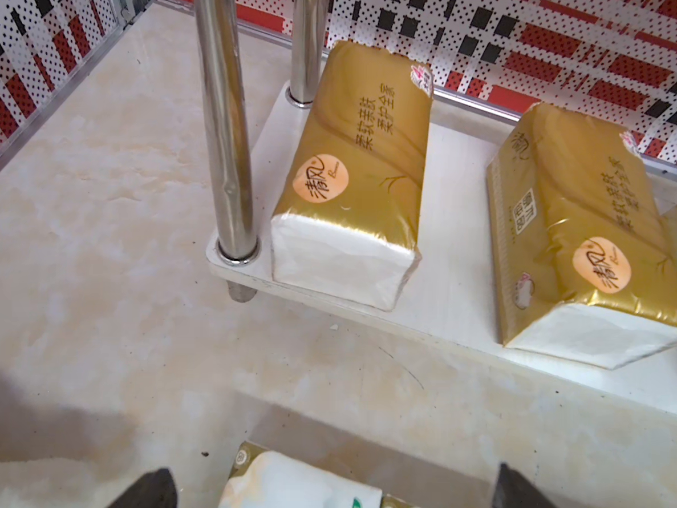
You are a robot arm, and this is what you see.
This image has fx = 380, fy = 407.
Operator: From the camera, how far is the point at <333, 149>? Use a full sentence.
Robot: The range from the camera to the point at <333, 149> is 21.9 centimetres.
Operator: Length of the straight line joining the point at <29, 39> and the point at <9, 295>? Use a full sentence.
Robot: A straight line from the point at <29, 39> to the point at <9, 295> would be 28.0 centimetres long.
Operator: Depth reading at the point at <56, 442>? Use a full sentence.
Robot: The distance between the lens and the point at <56, 442> is 24.6 centimetres.
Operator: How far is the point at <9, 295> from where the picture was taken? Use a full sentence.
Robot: The point at <9, 295> sits 28.7 centimetres from the camera.
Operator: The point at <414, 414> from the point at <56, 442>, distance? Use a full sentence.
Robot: The 3D distance between the point at <414, 414> and the point at <56, 442> comes to 25.5 centimetres.
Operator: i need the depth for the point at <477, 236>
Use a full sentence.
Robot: From the lens, the point at <477, 236> is about 31.4 centimetres away.
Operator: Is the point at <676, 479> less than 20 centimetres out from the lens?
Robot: No
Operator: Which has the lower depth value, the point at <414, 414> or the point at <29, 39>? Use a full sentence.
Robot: In the depth comparison of the point at <414, 414> and the point at <29, 39>, the closer one is the point at <414, 414>.
